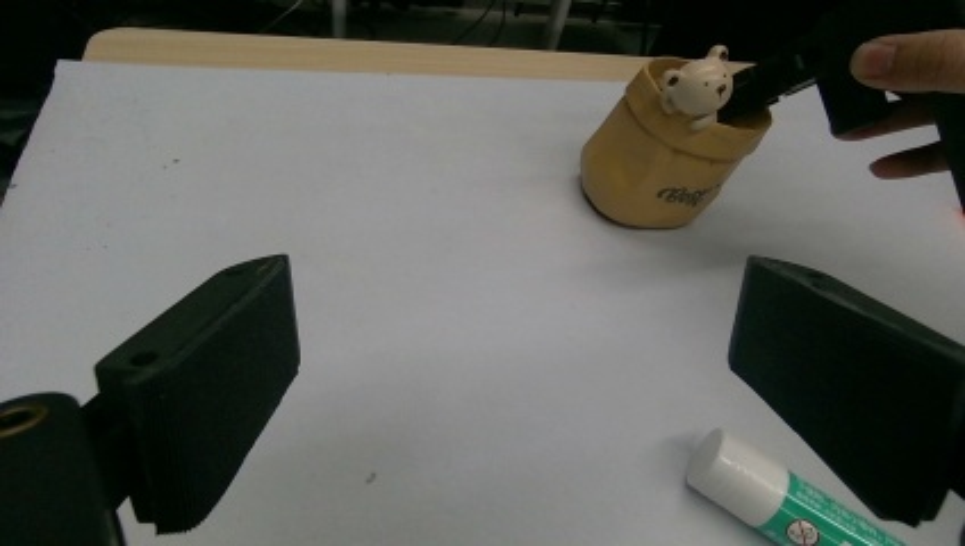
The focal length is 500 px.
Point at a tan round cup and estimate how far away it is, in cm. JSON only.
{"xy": [658, 164], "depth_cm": 26.9}
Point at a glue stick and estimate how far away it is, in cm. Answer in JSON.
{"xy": [738, 478], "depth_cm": 18.1}
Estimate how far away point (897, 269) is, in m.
0.332
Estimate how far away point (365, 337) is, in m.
0.213
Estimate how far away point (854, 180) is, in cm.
40.6
